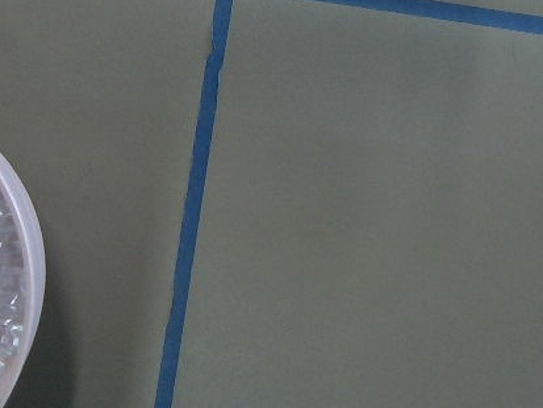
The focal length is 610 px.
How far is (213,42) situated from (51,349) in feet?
0.675

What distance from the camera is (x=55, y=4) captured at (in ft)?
1.136

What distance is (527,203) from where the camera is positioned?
36.6 centimetres

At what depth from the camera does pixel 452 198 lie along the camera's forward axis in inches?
14.34

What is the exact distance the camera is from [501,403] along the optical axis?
0.377 m

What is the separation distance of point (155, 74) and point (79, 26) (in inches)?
2.07

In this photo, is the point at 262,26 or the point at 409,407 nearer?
the point at 262,26

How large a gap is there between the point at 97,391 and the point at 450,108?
0.268 m

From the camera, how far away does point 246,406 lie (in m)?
0.372

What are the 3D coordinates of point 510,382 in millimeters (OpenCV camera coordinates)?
(143, 106, 376)

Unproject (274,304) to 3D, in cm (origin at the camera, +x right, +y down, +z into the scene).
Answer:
(0.1, 6.0, 36.7)

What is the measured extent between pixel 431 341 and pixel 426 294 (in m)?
0.029

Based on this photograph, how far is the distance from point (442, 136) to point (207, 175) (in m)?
0.141

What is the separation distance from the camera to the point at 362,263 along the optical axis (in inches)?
14.42

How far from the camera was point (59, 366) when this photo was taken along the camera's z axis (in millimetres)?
366

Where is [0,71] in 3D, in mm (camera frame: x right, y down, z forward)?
(-159, -78, 349)

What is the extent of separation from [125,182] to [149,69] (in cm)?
6.8

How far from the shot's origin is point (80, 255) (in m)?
0.360

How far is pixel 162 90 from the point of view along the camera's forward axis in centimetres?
35.3
